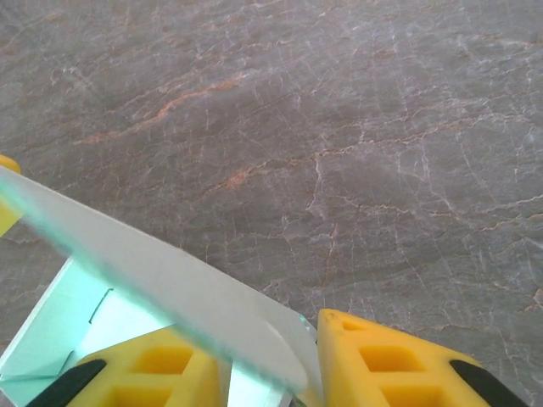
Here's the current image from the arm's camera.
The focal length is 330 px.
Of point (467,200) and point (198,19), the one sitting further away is point (198,19).
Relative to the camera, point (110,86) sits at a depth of 34.2 centimetres.
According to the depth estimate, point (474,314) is 17.1 centimetres from the camera.
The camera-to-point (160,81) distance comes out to 32.3 centimetres.
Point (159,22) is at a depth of 36.8 centimetres.
